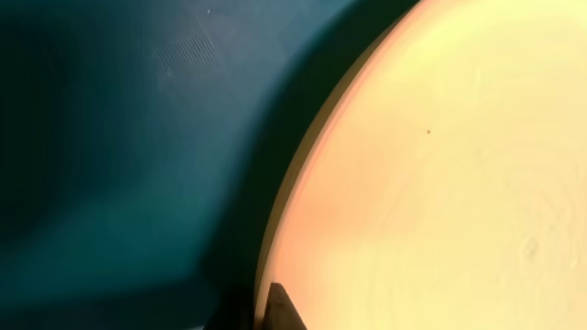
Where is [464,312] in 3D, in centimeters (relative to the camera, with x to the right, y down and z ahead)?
(5.3, 4.6, 13.0)

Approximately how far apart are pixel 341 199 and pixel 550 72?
0.076 meters

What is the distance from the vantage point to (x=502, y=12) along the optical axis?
109 millimetres

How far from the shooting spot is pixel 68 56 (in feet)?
0.232

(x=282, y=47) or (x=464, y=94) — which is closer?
(x=282, y=47)

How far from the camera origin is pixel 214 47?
0.270 ft

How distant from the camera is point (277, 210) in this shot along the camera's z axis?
3.74 inches

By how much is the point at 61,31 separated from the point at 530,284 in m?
0.155

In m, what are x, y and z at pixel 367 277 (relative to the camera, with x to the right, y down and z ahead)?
(0.020, 0.030, 0.110)

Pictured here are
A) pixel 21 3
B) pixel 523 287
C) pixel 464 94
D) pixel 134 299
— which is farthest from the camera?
pixel 523 287

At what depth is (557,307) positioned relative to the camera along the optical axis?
150mm

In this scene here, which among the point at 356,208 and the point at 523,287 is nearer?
the point at 356,208

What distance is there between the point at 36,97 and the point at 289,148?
0.053 metres

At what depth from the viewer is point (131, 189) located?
0.081 m

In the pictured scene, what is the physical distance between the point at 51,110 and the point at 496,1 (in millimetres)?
109

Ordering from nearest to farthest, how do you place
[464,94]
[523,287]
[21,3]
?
1. [21,3]
2. [464,94]
3. [523,287]

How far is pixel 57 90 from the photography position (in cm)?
7.1

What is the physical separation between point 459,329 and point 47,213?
0.122 meters

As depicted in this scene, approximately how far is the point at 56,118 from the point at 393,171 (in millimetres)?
79

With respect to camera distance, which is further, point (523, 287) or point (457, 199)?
point (523, 287)

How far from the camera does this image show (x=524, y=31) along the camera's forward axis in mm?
115

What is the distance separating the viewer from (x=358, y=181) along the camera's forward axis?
0.102 meters

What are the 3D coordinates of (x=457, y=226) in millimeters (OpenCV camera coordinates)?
(47, 18, 121)
